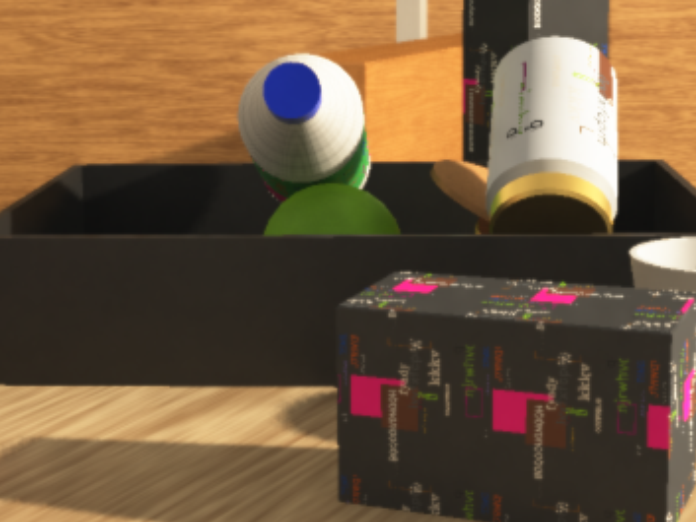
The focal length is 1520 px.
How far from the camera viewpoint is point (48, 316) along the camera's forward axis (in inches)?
29.19

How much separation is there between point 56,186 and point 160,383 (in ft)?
0.71

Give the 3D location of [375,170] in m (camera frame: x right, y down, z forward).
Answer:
(0.018, -0.058, 0.976)

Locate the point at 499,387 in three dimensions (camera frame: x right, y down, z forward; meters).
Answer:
(0.055, 0.046, 0.555)

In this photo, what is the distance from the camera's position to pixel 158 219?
0.99 meters

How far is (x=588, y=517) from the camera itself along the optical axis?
552 mm

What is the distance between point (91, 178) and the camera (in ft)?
3.23

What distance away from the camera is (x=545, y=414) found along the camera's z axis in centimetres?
55.1

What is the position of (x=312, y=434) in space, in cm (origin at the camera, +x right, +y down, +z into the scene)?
(-1.6, 7.7, 67.1)

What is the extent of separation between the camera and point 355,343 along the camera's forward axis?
1.879 ft

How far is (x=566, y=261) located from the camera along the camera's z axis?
0.72 m

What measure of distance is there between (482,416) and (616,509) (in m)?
0.06

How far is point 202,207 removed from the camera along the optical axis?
0.99 meters

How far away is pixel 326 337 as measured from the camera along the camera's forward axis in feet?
2.42
